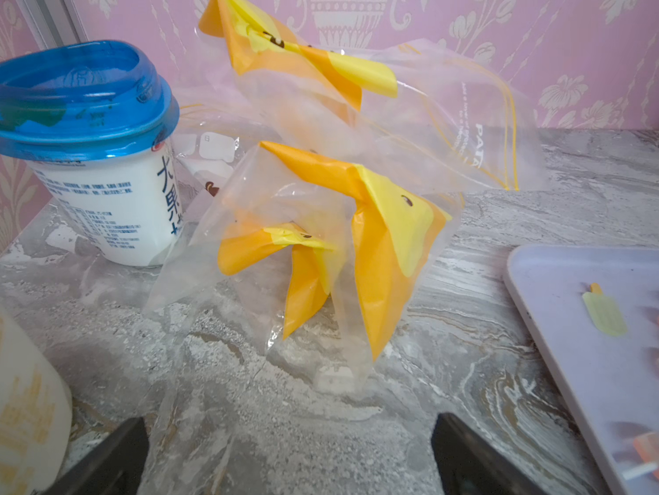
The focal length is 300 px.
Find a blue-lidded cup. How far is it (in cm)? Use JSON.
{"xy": [79, 111], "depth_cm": 13.9}
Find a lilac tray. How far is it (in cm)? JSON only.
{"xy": [622, 400], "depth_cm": 15.4}
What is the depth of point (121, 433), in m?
0.084
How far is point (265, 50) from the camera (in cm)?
14.2
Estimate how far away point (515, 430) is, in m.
0.149
